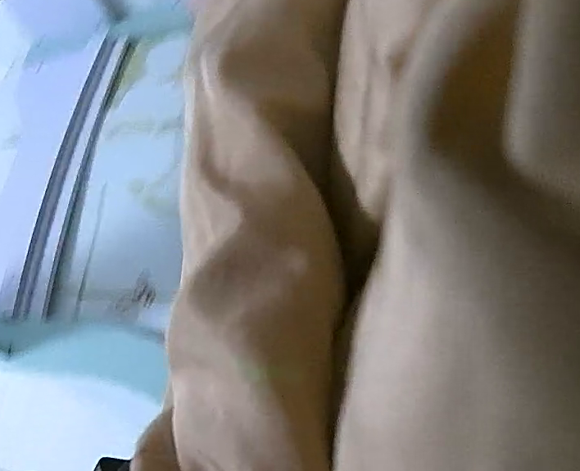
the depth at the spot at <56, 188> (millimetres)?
about 971mm

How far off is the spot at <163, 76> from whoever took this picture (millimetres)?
about 1050mm

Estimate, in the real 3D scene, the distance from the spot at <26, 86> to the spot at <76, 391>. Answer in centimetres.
about 89.0cm

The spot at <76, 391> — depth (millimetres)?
about 710mm

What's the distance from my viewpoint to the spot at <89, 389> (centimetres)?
about 70.6cm

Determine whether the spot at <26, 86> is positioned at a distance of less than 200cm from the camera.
yes

